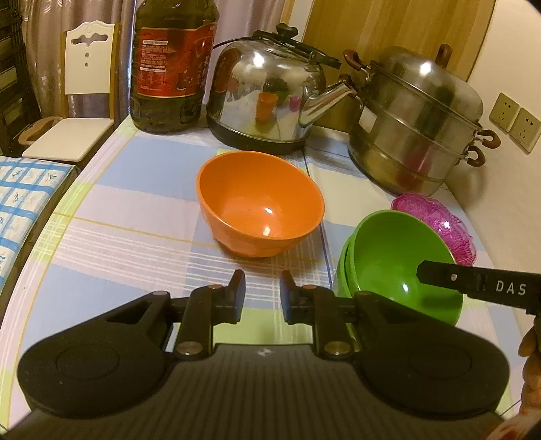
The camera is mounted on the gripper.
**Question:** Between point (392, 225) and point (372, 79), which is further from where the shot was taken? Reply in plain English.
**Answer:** Ranking point (372, 79) and point (392, 225) by depth, the farther comes out as point (372, 79).

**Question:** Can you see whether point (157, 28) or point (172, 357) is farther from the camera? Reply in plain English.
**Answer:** Of point (157, 28) and point (172, 357), the one with the larger depth is point (157, 28).

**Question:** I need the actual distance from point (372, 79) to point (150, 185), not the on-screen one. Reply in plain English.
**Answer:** The real-world distance between point (372, 79) and point (150, 185) is approximately 0.457 m.

